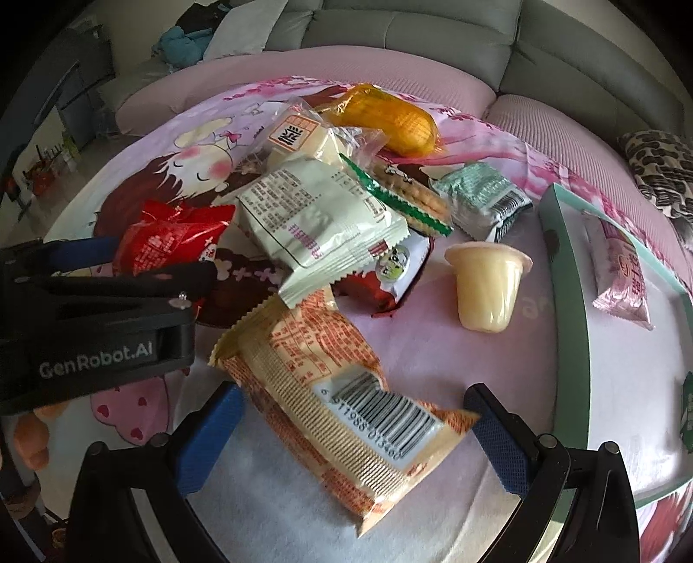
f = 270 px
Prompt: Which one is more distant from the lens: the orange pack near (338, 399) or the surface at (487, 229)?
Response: the surface at (487, 229)

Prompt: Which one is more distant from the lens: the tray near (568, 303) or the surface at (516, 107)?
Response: the surface at (516, 107)

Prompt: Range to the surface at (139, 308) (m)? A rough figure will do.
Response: 0.06 metres

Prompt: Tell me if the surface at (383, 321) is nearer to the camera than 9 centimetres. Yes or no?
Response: no

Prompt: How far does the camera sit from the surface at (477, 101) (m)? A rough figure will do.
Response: 0.41 metres

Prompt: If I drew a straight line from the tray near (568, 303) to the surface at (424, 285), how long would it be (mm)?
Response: 89 millimetres

